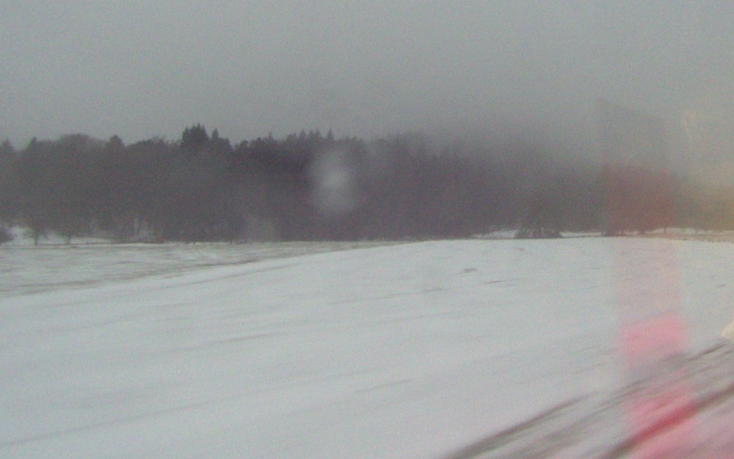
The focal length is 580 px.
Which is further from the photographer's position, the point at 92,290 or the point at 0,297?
the point at 92,290

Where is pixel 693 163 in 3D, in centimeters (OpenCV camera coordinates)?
(215, -42, 380)

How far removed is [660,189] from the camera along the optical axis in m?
3.82

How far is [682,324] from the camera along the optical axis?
1157 centimetres

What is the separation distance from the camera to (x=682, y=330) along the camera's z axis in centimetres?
1097

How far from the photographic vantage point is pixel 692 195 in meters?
3.71

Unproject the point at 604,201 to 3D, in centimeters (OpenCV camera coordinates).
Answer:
(163, -19, 396)

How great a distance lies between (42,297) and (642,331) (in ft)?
52.1

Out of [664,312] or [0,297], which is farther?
[0,297]

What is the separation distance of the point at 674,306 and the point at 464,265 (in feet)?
46.6

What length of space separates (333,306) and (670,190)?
38.2ft

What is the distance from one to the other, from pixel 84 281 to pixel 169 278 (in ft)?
12.0

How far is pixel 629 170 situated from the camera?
12.9ft

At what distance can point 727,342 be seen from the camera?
31.1ft

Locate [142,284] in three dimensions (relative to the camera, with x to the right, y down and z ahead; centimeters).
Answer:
(-798, 186, 2033)

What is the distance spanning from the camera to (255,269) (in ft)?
87.3

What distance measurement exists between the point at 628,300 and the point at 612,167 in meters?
13.1

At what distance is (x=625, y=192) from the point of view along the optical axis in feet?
12.7

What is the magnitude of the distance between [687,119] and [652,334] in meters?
7.79

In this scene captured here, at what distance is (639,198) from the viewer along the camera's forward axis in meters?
3.89

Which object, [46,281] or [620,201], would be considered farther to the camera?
[46,281]

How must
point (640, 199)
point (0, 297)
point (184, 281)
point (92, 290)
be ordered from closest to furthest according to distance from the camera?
point (640, 199) → point (0, 297) → point (92, 290) → point (184, 281)

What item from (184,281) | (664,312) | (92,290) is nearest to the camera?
(664,312)
